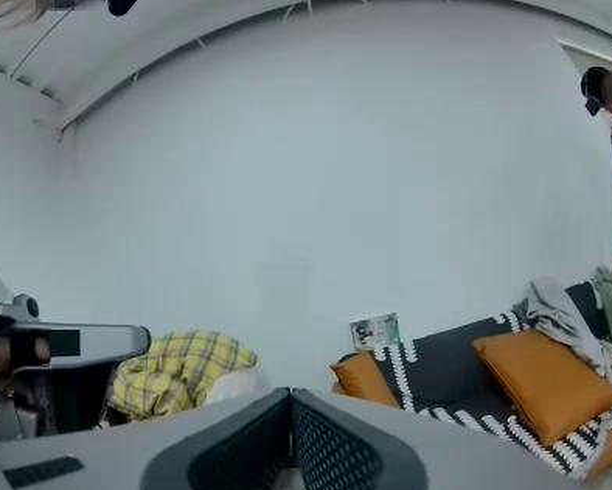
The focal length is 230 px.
Question: Which lies at a shorter distance from the camera: the surface at [297, 367] or the sofa at [490, 369]? Answer in JSON.
Answer: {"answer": "sofa at [490, 369]"}

Question: Would you say the surface at [157, 148] is behind the surface at [415, 402], depth-wise, from the camera's view? Answer in JSON.
Answer: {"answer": true}

Question: Distance from camera: which is greater, the surface at [83, 199] or the surface at [140, 296]? Answer in JSON.
Answer: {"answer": "surface at [83, 199]"}

Question: I'm trying to tell which is farther from the camera, the surface at [370, 97] or the surface at [95, 154]. Answer in JSON.
Answer: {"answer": "surface at [95, 154]"}

